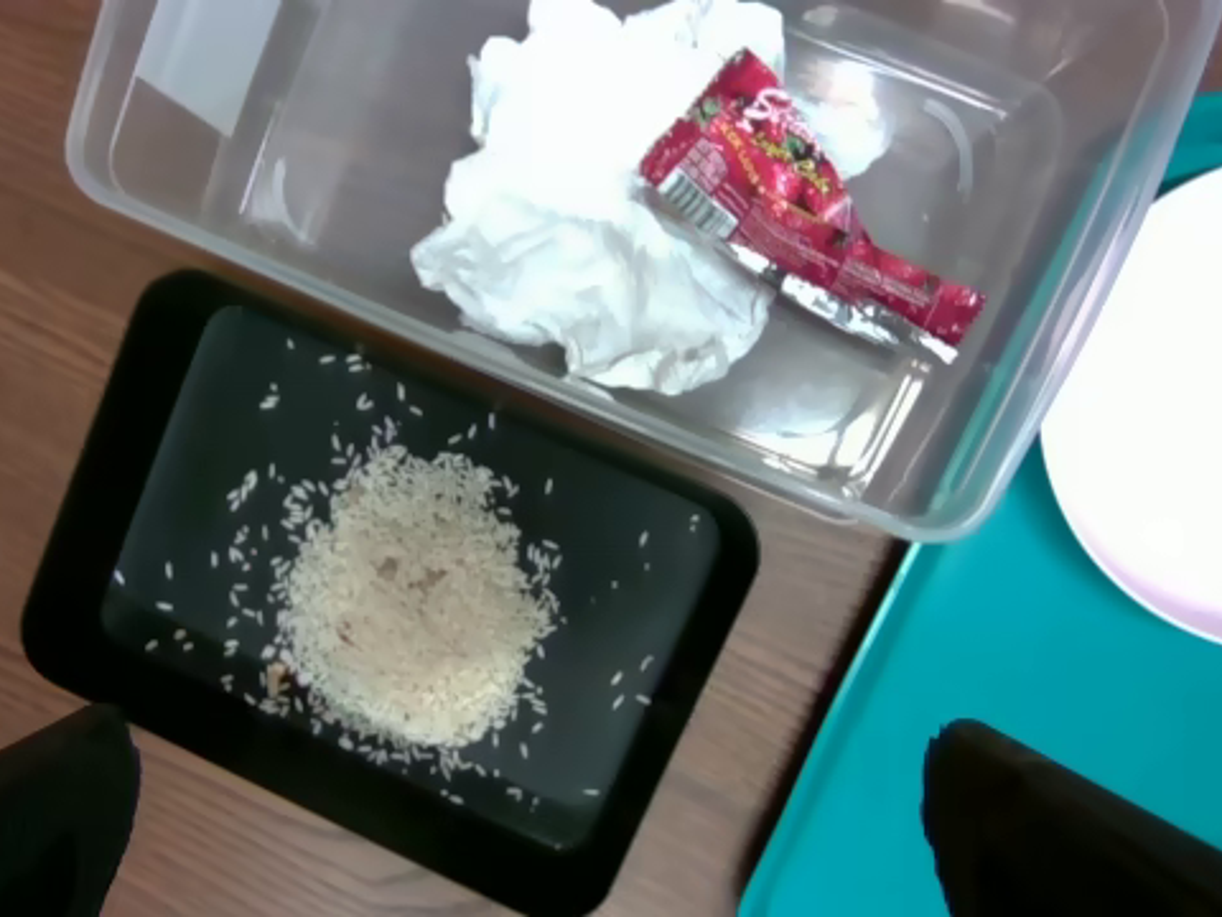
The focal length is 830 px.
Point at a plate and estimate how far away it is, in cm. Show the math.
Position in the image: (1197, 421)
Opposite edges: (1193, 182), (1193, 632)
Apparent size = 632 - 182 = 450 px
Actual size: about 17.2 cm
Distance from the camera = focal length * actual size / apparent size = 830 * 17.2 / 450 = 31.7 cm
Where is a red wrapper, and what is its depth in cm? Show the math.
Position in the image: (739, 169)
Opposite edges: (692, 110), (942, 360)
Apparent size = sqrt((942 - 692)^2 + (360 - 110)^2) = 354 px
Actual size: about 13.3 cm
Distance from the camera = focal length * actual size / apparent size = 830 * 13.3 / 354 = 31.2 cm
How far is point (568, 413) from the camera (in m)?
0.36
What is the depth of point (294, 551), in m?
0.37
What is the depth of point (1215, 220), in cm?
31.5
